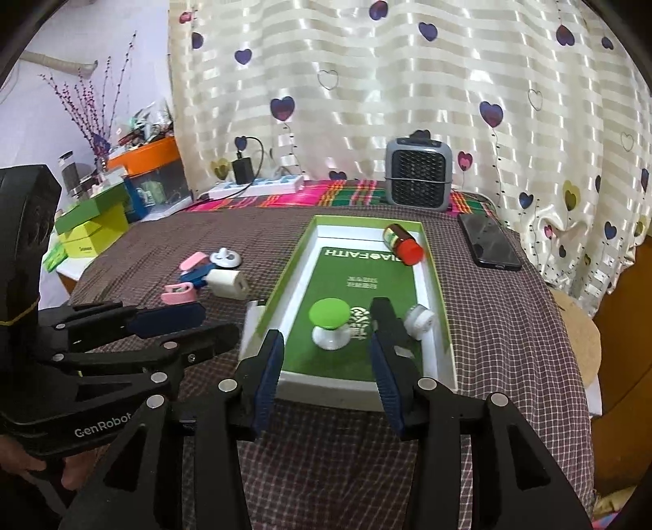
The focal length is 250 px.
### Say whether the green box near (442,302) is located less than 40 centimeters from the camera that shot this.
yep

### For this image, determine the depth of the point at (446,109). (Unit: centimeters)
around 41.2 centimeters

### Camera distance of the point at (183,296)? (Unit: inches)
around 10.3 inches

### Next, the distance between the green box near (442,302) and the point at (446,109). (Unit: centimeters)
around 47.3 centimeters

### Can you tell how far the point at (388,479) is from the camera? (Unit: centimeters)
around 11.2 centimeters

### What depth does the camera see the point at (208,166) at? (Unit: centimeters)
around 65.4 centimeters

